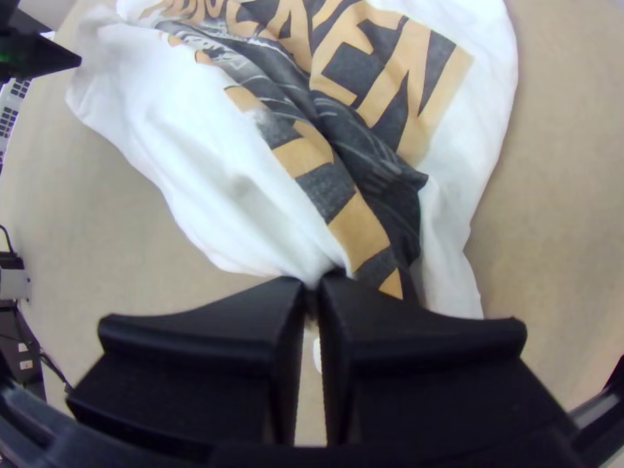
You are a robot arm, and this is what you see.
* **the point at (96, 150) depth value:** 0.275 m.
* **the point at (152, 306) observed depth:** 0.247 m.
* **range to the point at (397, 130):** 0.174 m.
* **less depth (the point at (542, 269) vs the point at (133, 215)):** The point at (542, 269).
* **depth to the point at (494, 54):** 0.162 m.
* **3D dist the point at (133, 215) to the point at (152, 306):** 0.090 m.
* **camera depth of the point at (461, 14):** 0.171 m.
